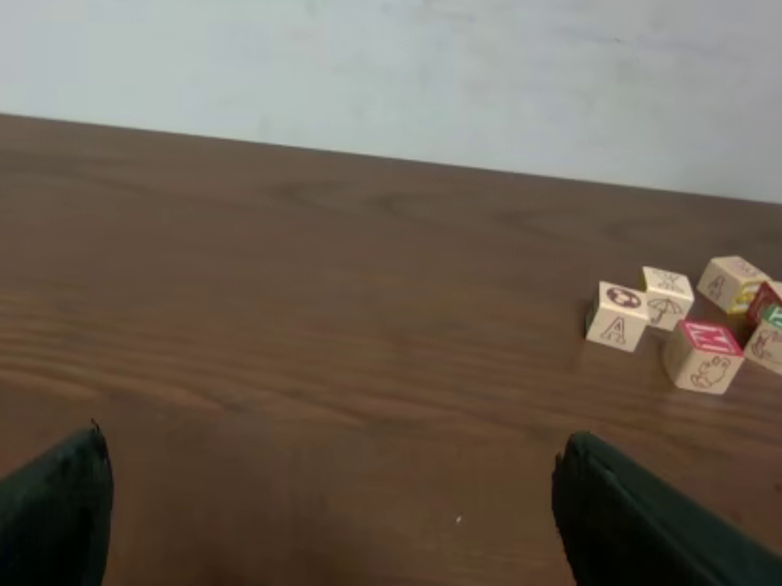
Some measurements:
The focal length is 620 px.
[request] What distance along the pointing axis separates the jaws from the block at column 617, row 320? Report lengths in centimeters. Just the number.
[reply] 25
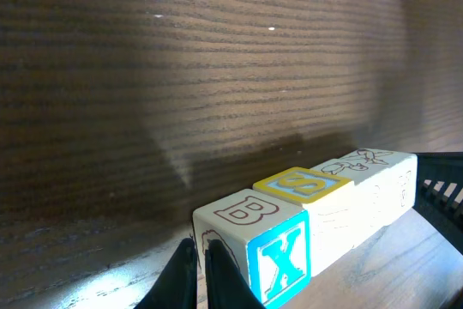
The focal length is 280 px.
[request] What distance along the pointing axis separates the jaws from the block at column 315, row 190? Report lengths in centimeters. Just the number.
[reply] 2
